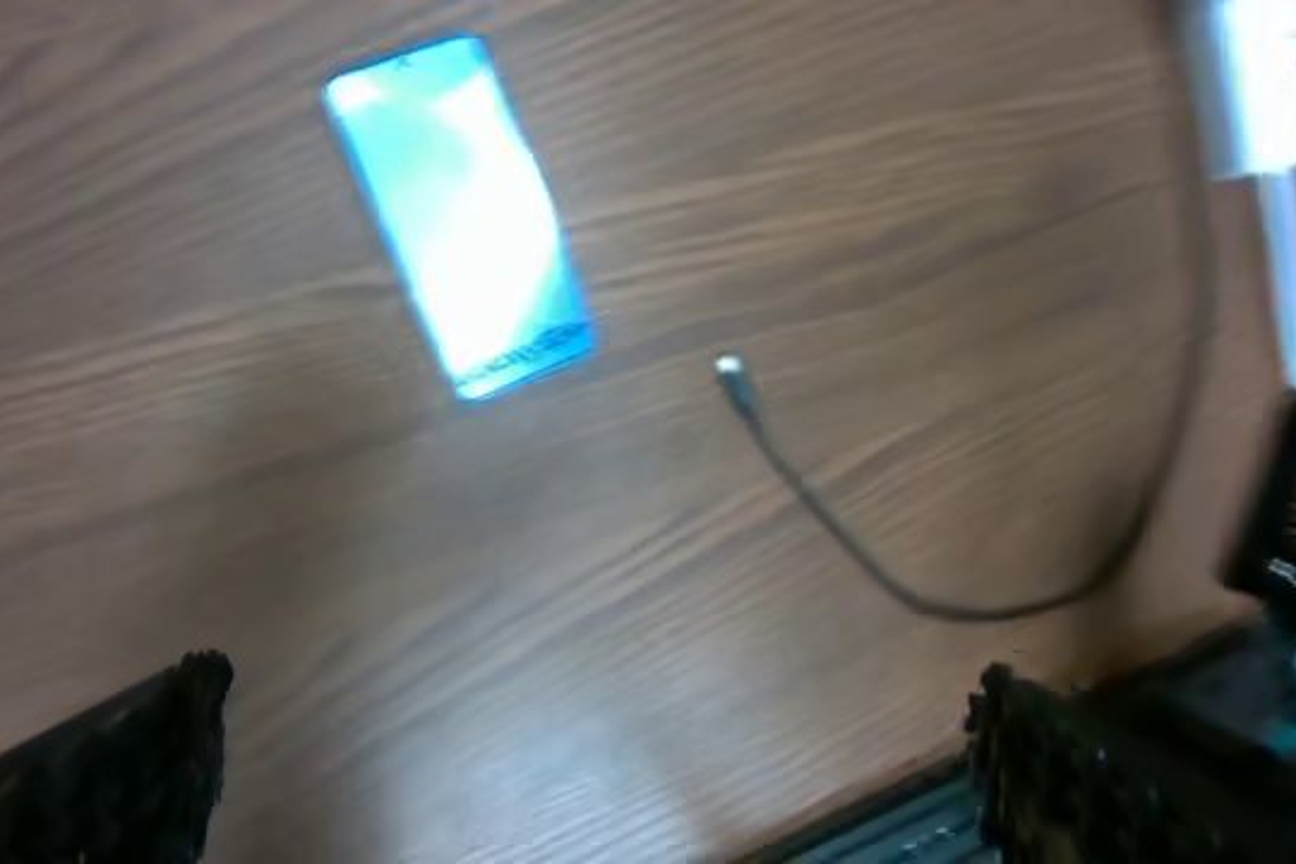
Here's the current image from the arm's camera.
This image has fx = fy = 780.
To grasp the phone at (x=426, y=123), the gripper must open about three inches.
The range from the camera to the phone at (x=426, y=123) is fourteen inches.
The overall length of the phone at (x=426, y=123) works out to six inches.
